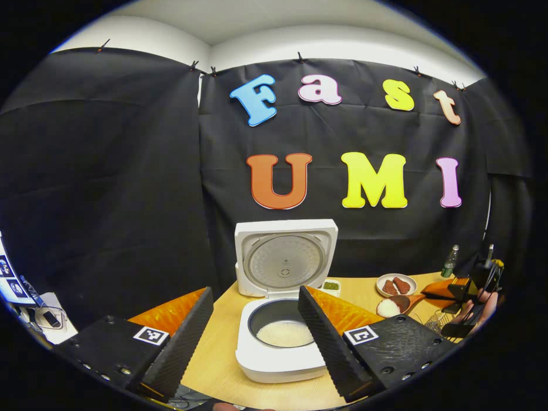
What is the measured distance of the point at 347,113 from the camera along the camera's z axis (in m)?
0.767

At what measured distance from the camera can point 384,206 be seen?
31.18 inches

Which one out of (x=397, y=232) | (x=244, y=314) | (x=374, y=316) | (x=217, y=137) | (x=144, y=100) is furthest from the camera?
(x=217, y=137)

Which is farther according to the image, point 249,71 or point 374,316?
point 249,71

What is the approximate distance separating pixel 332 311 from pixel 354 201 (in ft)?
2.638

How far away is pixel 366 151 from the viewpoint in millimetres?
783

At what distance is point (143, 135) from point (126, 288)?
29.03 inches

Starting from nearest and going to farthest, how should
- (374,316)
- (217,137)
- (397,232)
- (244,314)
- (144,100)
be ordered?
(374,316), (244,314), (144,100), (397,232), (217,137)

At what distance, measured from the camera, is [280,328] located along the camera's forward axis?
40.2cm

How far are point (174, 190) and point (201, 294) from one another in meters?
0.777

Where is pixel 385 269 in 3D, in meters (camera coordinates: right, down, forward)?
(0.587, 0.370, 0.805)

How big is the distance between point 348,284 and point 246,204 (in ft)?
2.088

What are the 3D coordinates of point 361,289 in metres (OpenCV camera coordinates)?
(0.366, 0.386, 0.638)

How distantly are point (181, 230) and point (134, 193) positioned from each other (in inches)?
12.09

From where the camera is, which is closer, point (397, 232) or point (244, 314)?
point (244, 314)

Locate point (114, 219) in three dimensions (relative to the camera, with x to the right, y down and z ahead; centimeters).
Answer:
(-59.7, 5.9, 52.0)

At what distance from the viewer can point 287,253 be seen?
41.0cm

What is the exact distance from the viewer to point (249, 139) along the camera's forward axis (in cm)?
88.0

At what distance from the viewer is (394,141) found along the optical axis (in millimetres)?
730

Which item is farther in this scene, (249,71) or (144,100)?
(249,71)

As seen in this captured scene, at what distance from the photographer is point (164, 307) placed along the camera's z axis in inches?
3.61

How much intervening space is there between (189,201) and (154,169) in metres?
0.256

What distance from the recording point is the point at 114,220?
52.0 cm
